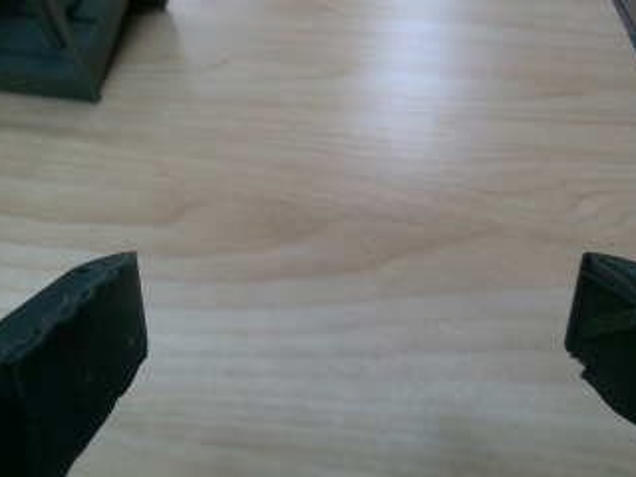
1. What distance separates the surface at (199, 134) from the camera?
Depth: 197 millimeters.
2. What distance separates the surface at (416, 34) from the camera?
Depth: 242 millimeters.
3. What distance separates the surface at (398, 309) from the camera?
Depth: 146 millimeters.
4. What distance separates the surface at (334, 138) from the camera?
Depth: 194 millimeters.
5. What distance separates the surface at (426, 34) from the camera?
Depth: 242 millimeters.
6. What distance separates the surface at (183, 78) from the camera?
Depth: 221 millimeters.
